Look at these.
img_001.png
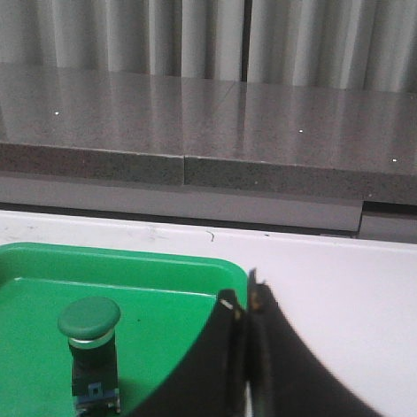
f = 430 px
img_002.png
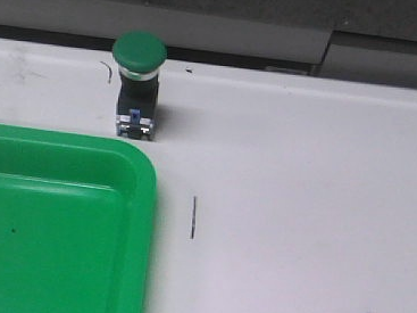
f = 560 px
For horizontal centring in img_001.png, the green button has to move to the right.
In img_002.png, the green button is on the left.
